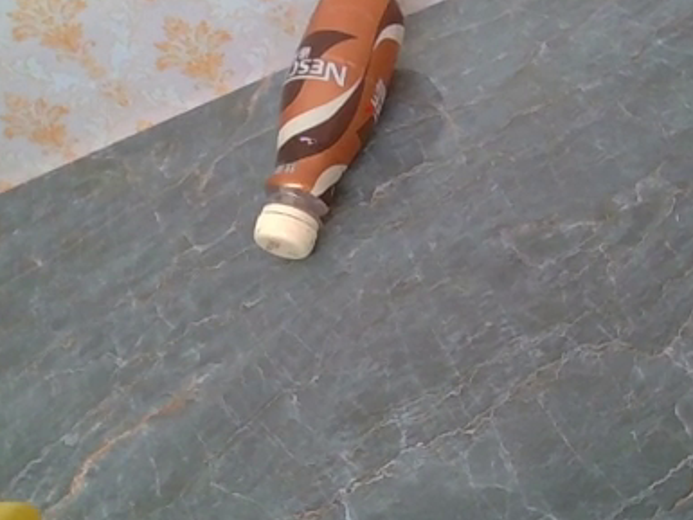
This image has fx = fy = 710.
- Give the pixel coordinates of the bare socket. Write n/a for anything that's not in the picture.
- n/a
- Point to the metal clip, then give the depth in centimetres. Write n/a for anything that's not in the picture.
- n/a
